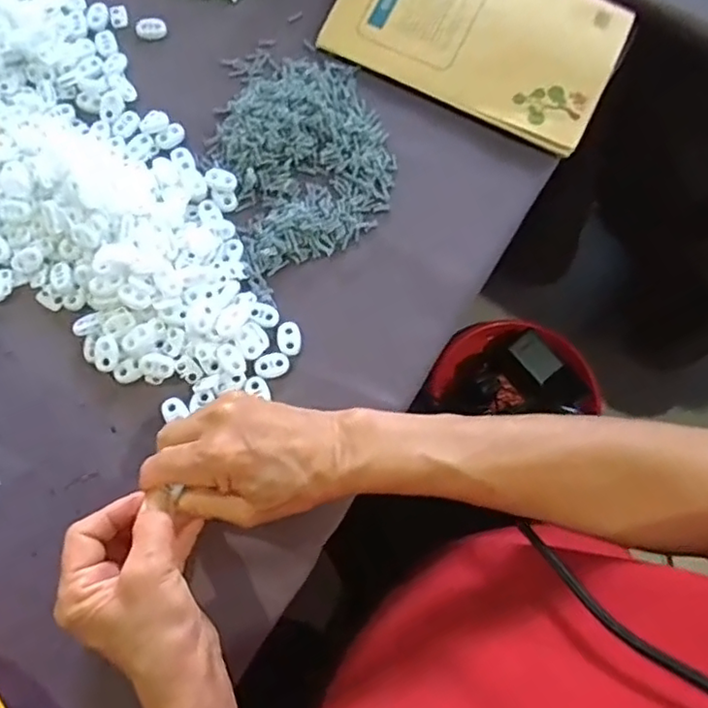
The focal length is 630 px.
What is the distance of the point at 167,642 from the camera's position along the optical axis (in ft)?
0.98

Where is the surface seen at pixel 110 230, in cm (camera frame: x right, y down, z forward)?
(-16.1, -8.2, 40.9)

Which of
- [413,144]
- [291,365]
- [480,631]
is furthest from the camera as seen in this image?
[413,144]

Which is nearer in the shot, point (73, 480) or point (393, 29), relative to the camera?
point (73, 480)

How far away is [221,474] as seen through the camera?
0.33m

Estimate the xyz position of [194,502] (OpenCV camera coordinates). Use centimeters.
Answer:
(-9.2, 8.5, 35.7)

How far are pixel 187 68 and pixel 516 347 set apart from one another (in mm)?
608

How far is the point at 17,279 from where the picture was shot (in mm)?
417

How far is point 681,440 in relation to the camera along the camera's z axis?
0.32 metres

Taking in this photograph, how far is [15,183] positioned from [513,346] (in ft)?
2.26

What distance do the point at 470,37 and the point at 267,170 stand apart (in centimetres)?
18.7

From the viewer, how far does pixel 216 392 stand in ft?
1.32

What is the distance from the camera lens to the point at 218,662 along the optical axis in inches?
12.80

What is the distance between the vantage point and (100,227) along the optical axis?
1.343 ft

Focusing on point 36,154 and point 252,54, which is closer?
point 36,154

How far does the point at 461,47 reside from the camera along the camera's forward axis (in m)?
0.47

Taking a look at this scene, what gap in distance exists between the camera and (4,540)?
377mm

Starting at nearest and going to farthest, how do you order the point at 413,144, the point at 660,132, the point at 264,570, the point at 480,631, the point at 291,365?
the point at 480,631, the point at 264,570, the point at 291,365, the point at 413,144, the point at 660,132

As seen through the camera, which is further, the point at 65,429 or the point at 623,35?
the point at 623,35

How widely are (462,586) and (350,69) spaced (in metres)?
0.38

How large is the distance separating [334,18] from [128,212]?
0.22 meters

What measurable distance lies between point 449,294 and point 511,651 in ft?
0.76

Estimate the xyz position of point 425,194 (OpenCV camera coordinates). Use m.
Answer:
(0.051, -0.115, 0.454)
